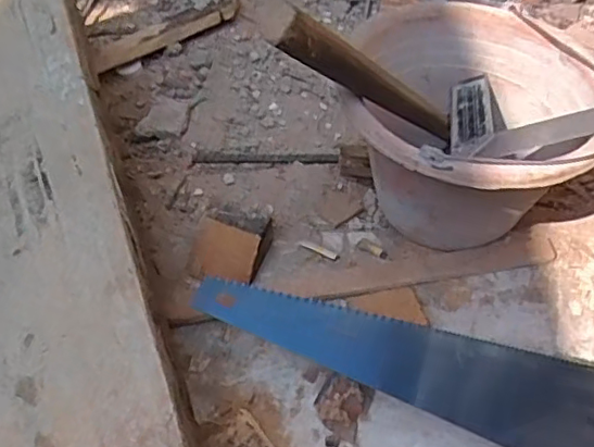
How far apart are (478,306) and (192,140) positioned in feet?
1.41

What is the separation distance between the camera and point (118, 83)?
3.055 ft

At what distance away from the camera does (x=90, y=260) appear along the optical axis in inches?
21.09

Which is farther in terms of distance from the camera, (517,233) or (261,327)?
(517,233)

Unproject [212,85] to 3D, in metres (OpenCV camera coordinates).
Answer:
(-0.118, -0.193, 0.905)

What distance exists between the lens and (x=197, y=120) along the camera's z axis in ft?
2.84

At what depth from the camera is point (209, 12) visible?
96.7 cm

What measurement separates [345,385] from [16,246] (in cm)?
30.9

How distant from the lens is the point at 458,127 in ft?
2.05

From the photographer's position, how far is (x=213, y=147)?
32.73 inches

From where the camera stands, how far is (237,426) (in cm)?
54.5

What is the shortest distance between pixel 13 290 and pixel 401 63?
1.419 ft

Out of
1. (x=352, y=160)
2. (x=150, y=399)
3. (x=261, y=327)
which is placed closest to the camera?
(x=150, y=399)

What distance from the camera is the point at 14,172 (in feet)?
1.99

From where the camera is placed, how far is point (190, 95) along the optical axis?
0.89 m

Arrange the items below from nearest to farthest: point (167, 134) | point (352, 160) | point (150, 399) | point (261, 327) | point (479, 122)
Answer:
point (150, 399) < point (261, 327) < point (479, 122) < point (352, 160) < point (167, 134)

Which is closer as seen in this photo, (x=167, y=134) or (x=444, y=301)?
(x=444, y=301)

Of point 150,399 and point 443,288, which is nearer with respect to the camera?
point 150,399

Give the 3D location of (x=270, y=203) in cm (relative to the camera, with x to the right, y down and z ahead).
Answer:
(-2.8, -2.1, 70.5)

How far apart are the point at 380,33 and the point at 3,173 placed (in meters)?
0.39

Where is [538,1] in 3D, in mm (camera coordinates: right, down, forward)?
(367, -336, 954)

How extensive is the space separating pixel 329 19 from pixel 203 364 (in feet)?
1.95
